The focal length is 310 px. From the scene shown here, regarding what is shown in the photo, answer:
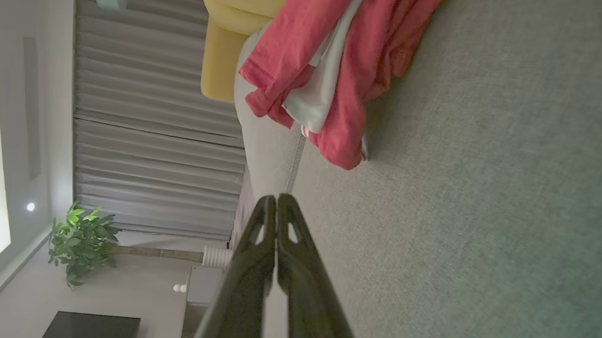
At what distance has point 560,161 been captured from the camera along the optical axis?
0.115 m

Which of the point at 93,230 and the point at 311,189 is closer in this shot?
the point at 311,189

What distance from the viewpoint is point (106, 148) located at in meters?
3.440

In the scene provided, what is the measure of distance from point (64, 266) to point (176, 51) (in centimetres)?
259.9

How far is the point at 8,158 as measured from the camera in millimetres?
2637

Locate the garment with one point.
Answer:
[348,49]

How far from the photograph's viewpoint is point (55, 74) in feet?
9.934

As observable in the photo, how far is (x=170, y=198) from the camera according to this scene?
381.0cm

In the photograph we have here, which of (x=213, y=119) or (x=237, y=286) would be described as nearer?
(x=237, y=286)

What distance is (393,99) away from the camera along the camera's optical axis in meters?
0.213

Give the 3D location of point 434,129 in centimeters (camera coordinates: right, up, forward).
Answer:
(7.1, 2.1, 17.3)

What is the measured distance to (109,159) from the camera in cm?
349.2

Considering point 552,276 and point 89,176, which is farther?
point 89,176

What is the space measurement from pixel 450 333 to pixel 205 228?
4190 millimetres

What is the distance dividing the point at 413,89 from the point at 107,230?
352.4cm

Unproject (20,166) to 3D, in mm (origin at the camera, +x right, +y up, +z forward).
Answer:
(-2828, 34, 2819)

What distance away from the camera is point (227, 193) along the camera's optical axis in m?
3.942

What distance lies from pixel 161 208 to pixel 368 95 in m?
4.105
